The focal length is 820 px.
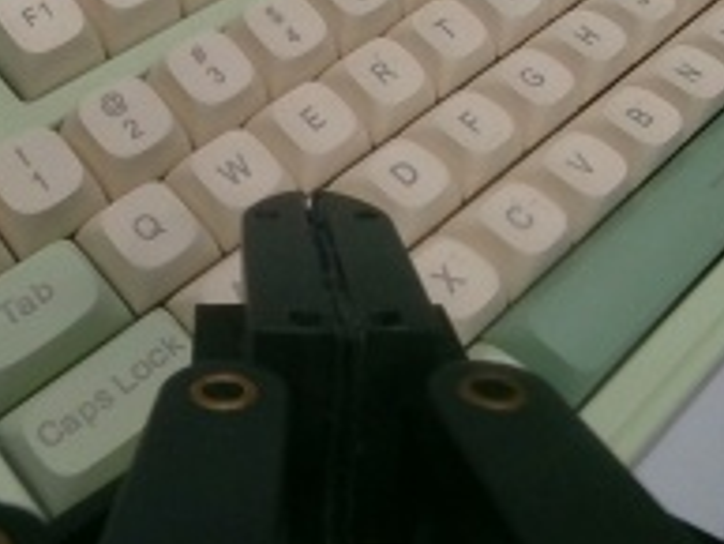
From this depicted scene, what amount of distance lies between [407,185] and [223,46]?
43mm

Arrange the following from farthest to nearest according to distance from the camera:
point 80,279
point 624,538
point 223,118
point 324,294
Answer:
1. point 223,118
2. point 80,279
3. point 324,294
4. point 624,538

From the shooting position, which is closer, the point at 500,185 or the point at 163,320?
the point at 163,320

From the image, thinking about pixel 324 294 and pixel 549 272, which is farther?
pixel 549 272

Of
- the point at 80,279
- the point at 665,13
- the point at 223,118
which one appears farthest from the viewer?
the point at 665,13

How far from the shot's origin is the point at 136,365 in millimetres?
120

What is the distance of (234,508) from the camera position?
57 mm

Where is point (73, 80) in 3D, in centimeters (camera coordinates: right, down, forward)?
(-5.4, -3.6, 14.4)

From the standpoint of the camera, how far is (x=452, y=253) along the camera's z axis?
0.142m

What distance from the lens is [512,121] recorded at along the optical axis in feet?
0.521

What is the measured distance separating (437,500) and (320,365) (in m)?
0.015

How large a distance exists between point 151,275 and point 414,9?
84 millimetres

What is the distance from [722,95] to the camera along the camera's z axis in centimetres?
17.6

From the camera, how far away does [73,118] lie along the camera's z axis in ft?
0.441

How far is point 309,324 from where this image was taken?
0.076m

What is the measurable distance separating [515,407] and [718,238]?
0.344 ft

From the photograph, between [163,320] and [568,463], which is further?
[163,320]

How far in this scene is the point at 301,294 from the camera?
7.8 cm

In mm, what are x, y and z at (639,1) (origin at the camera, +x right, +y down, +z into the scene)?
(59, -59, 184)

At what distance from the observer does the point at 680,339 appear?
0.498ft

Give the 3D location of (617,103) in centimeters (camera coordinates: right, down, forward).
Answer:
(4.9, -3.3, 16.9)

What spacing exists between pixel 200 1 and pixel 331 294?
0.102 m
